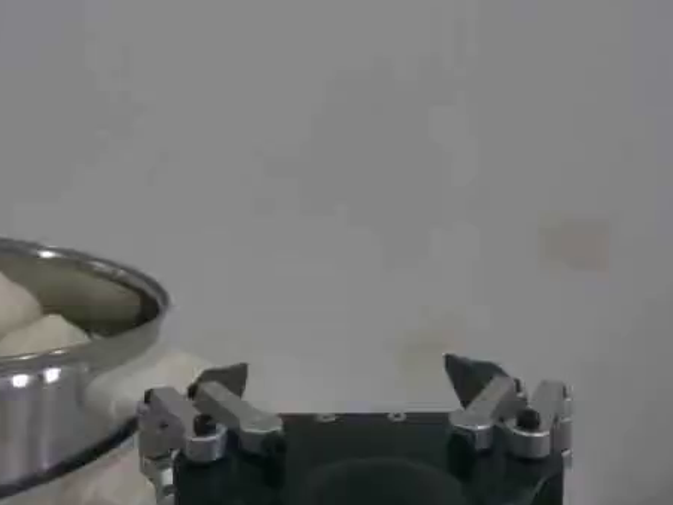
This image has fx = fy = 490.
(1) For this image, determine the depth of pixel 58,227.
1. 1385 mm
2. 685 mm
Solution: 2
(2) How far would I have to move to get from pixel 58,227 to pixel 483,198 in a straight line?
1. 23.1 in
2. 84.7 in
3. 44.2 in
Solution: 1
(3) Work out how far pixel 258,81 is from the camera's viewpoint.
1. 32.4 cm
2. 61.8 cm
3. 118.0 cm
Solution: 2
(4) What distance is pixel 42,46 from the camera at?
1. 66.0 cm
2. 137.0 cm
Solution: 1
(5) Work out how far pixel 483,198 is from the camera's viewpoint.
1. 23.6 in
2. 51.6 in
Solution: 1
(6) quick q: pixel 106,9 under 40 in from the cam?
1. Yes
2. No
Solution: 1
